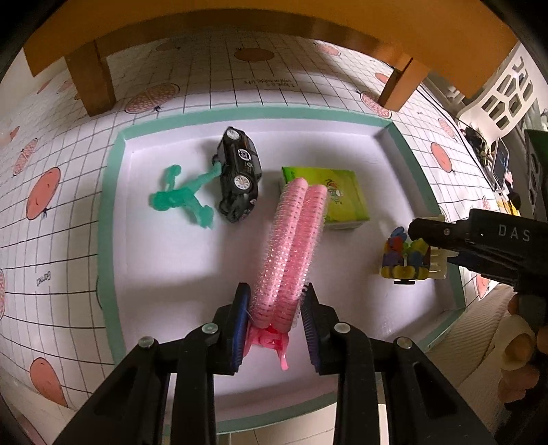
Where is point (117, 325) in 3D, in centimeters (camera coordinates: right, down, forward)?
(-10.5, 6.3, 10.4)

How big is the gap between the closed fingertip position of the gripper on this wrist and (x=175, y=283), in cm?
6.7

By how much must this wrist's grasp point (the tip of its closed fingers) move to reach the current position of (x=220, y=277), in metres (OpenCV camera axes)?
(-0.036, -0.004, 0.009)

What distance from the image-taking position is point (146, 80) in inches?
7.73

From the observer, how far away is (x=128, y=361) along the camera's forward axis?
5.2 centimetres

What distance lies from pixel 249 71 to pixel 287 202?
23.7 centimetres

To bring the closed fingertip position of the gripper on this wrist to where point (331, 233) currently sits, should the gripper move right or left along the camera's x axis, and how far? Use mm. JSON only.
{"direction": "right", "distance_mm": 47}

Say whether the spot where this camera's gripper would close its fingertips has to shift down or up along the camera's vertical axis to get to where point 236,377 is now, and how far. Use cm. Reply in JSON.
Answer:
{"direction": "down", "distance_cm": 6.4}

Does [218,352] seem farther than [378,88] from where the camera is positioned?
No

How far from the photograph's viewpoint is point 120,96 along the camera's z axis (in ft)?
0.591

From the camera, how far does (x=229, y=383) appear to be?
0.115 metres

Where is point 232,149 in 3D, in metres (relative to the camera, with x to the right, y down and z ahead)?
(-0.028, -0.058, 0.137)

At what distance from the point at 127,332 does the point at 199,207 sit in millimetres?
104

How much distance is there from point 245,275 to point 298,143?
134 millimetres

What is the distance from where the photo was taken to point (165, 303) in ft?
0.413

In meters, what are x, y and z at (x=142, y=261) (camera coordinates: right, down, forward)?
(-0.095, 0.021, 0.131)

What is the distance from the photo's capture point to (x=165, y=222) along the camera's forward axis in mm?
143

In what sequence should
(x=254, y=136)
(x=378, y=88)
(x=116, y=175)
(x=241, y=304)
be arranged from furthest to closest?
(x=378, y=88), (x=254, y=136), (x=116, y=175), (x=241, y=304)

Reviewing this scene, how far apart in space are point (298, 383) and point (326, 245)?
10.8 cm

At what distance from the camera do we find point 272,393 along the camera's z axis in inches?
4.65

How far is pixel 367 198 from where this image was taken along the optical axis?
187 millimetres

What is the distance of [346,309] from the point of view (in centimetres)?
14.7

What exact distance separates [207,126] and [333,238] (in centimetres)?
14.6

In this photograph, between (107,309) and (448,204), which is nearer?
(107,309)

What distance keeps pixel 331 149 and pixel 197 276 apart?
17.2cm

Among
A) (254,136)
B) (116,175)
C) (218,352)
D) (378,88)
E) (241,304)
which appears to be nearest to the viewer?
(218,352)

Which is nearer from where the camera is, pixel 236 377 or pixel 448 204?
pixel 236 377
